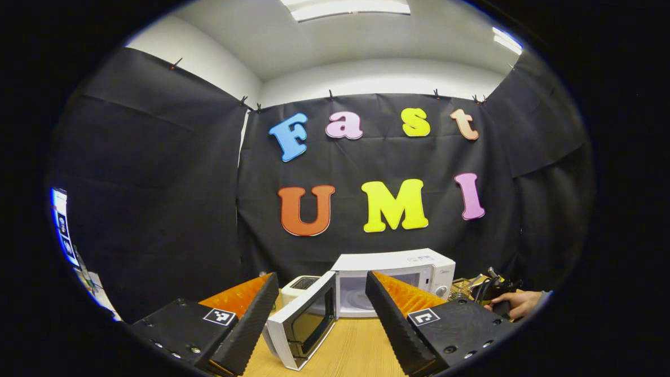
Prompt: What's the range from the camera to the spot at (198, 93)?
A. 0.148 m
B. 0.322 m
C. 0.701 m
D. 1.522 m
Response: C.

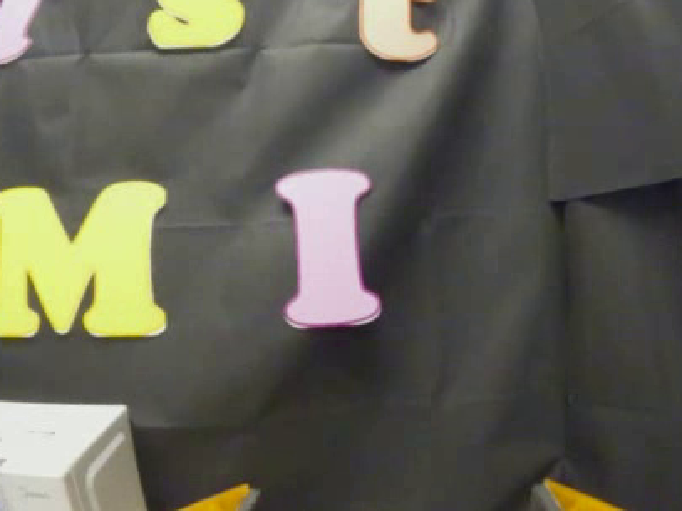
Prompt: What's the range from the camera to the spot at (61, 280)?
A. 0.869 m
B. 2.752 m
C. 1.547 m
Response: A.

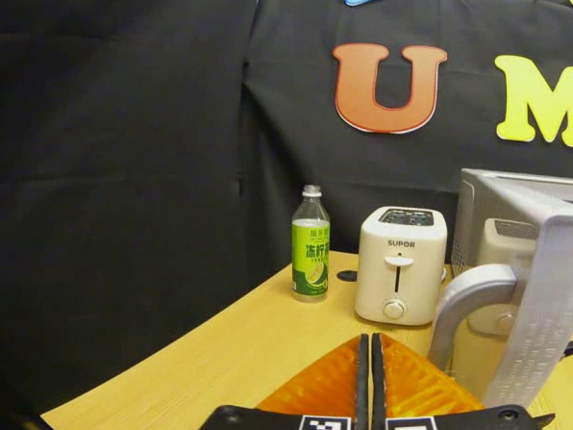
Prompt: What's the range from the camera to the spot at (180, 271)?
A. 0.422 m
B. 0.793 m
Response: B.

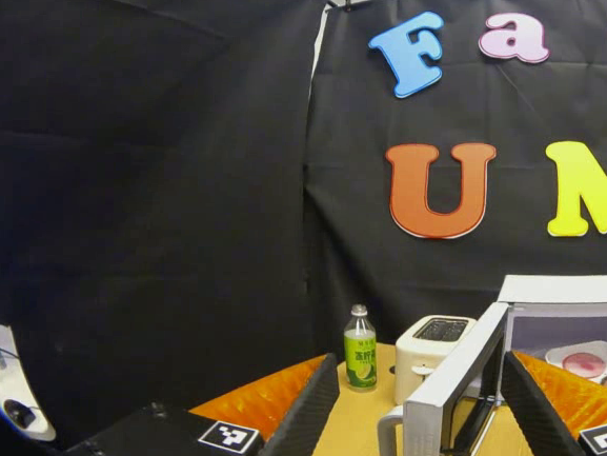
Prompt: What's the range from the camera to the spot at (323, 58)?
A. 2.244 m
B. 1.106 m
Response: B.

